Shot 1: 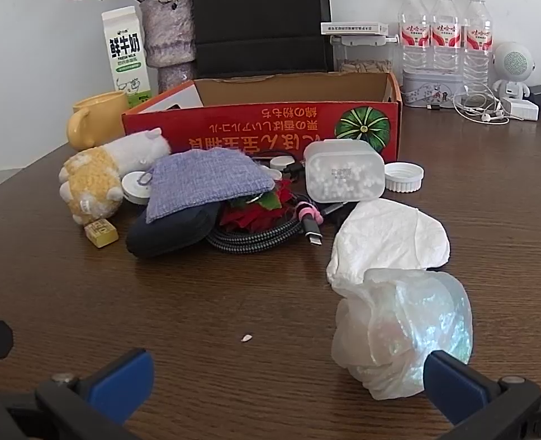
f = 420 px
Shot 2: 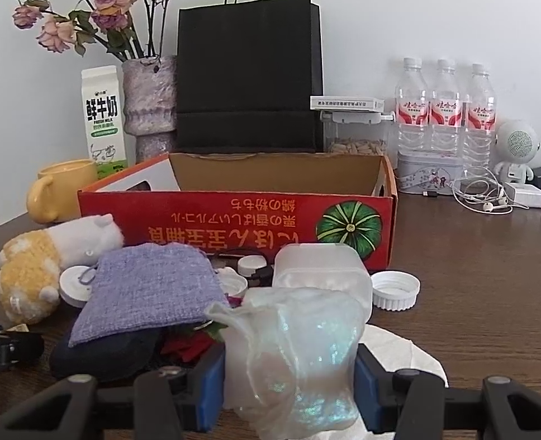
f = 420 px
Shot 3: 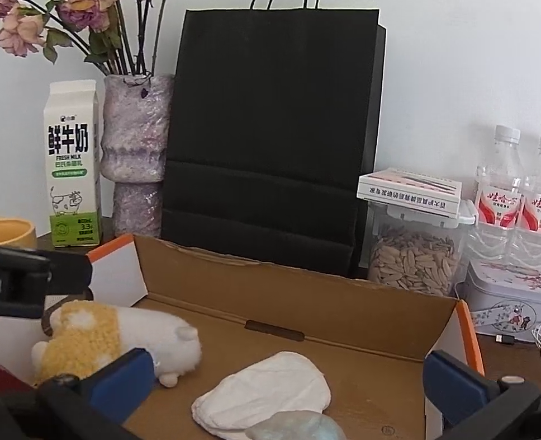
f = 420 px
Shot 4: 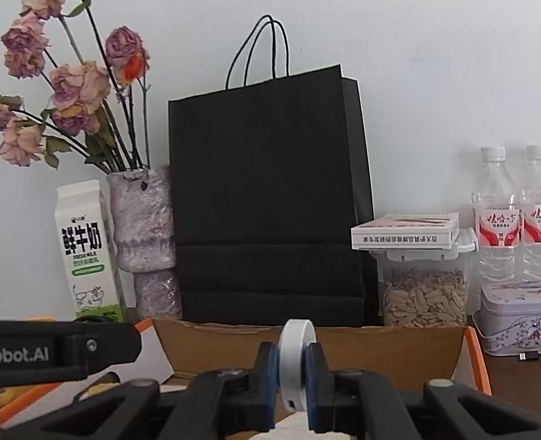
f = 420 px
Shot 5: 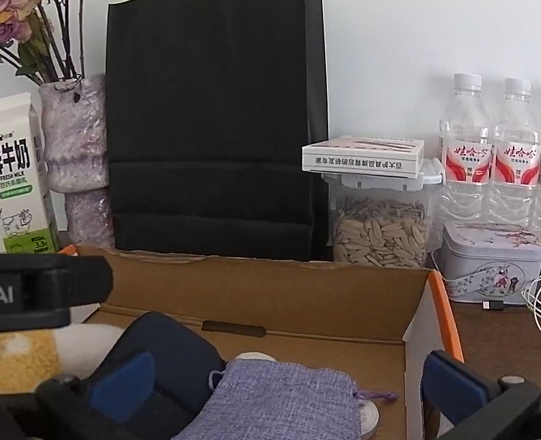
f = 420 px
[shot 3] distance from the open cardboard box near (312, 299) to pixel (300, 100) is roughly 0.218 m
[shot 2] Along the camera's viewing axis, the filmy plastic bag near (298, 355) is 0.122 m out.
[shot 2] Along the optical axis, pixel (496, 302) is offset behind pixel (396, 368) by 0.088 m.
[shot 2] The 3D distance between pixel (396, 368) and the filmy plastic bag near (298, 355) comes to 0.118 m.
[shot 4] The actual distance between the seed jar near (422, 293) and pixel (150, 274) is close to 0.376 m.
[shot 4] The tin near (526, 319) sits 0.369 m from the camera.
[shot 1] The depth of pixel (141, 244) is 0.292 m.
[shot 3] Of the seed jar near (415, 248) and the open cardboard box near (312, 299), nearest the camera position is the open cardboard box.
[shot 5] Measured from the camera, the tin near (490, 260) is 0.359 m away.
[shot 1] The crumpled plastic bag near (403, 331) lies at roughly 0.149 m from the camera.
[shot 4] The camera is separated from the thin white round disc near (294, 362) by 0.119 m.
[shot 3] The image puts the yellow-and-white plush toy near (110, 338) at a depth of 0.275 m.
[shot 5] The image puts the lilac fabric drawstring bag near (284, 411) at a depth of 0.201 m.
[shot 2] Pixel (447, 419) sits 0.082 m from the camera.
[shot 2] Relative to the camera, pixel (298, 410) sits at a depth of 0.117 m.
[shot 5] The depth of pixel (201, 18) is 0.403 m.
